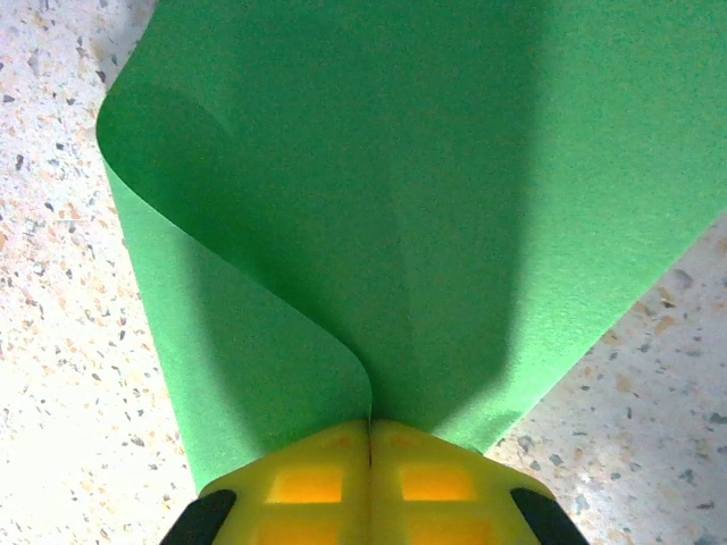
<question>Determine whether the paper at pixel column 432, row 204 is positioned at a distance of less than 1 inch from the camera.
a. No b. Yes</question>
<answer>a</answer>
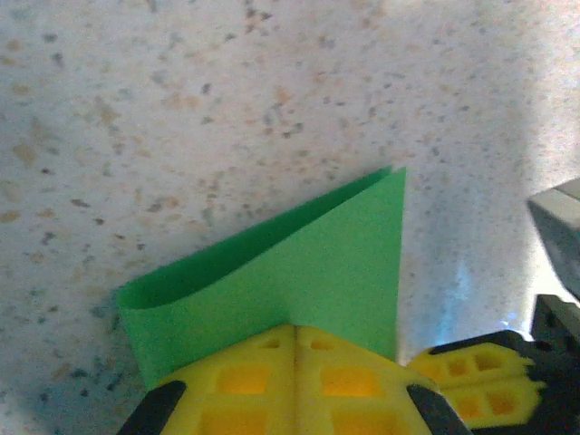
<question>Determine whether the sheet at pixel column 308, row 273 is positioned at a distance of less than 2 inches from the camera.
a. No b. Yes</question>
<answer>a</answer>
